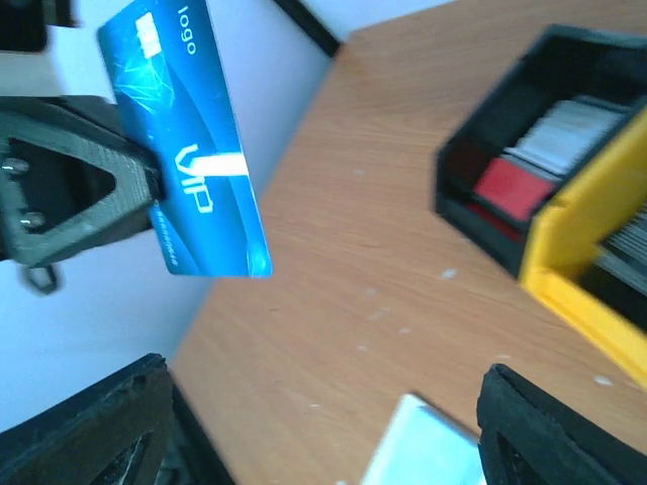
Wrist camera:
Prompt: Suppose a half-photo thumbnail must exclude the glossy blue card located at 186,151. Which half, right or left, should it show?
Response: right

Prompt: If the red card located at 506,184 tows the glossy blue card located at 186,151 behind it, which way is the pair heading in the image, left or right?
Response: right

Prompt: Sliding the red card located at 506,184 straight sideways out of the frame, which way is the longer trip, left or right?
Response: left

